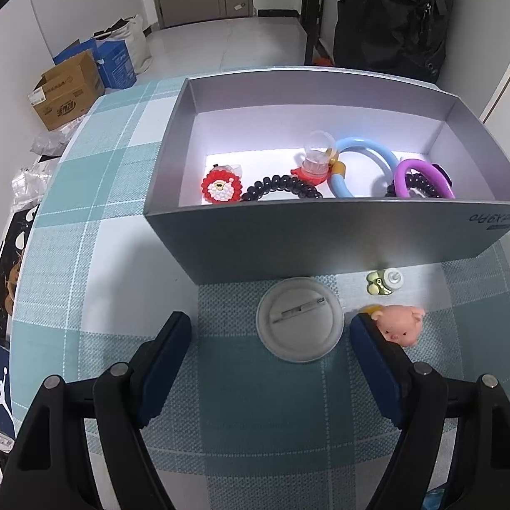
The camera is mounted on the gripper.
To slide the small green-and-white charm @ <384, 281> away from the white pin badge, which way do I push it, right or left, from the camera's view? right
Someone faces the lens and wants the red bead Santa. Starting from the pink pig charm @ <401, 325>, which way should they reach, their left or right? right
If a scanner read the photo column by column starting from the right, which would it reach first: the small green-and-white charm @ <384, 281> or the white pin badge? the small green-and-white charm
If the red bead Santa got shoved away from the pink pig charm @ <401, 325>, would it move to the right from the camera's view? no
